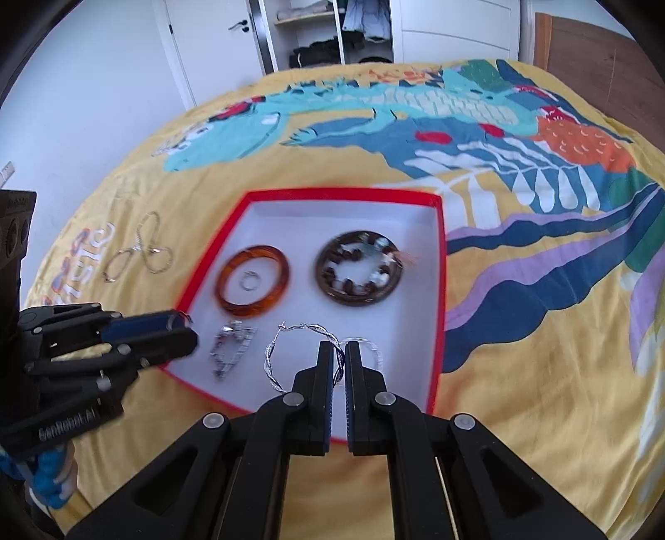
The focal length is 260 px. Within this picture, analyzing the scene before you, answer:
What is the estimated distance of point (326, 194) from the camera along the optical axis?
0.792 feet

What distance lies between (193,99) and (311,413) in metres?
2.65

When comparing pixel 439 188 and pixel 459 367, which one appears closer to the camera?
pixel 459 367

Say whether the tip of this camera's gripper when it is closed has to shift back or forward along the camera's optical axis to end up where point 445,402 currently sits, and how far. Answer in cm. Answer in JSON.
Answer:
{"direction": "forward", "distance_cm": 2.1}

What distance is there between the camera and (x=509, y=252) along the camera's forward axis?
20.7 cm

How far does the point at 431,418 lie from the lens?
74 mm

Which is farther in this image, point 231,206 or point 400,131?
point 400,131

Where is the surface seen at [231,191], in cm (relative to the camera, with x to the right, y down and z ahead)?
(-14.8, -12.7, 31.6)

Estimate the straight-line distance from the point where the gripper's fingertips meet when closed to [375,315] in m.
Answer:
0.07

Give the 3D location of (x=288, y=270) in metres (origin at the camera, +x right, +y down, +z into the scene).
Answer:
(-0.044, -0.012, 0.224)

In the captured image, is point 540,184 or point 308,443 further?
point 540,184

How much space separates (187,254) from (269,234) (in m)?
0.11

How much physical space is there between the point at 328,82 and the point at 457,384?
854 mm

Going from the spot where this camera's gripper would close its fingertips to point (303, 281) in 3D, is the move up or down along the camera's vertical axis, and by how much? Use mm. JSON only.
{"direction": "up", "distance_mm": 38}

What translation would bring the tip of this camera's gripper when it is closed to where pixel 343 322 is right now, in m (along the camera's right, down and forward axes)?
(0.003, -0.006, 0.068)

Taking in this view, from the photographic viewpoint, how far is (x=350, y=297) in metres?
0.20

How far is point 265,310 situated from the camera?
211 mm

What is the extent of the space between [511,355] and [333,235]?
7.56 inches

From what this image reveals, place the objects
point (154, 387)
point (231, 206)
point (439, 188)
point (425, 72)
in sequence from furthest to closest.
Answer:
point (425, 72), point (231, 206), point (439, 188), point (154, 387)

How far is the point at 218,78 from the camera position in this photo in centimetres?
141.5

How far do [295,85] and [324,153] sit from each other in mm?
539

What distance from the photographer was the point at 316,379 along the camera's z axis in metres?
0.09

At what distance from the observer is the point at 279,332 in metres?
0.20

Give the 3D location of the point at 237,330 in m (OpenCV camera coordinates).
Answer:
(-0.086, 0.040, 0.202)

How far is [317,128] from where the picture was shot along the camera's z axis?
39.8cm

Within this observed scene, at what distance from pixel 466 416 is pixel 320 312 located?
0.491ft

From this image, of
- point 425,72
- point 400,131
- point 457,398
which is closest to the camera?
point 457,398
